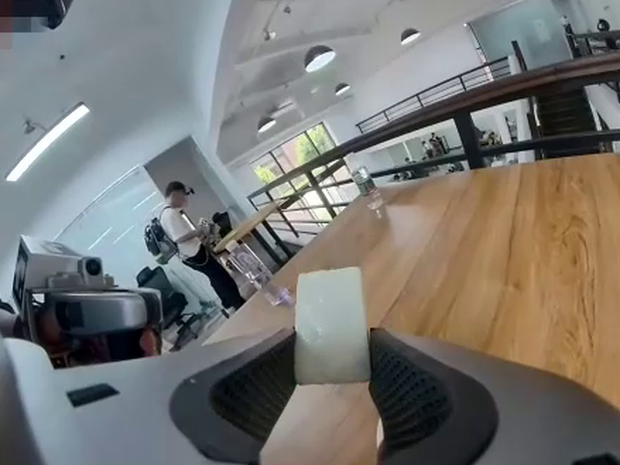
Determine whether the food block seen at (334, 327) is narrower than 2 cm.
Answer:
no
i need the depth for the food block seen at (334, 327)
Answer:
Roughly 0.101 m.
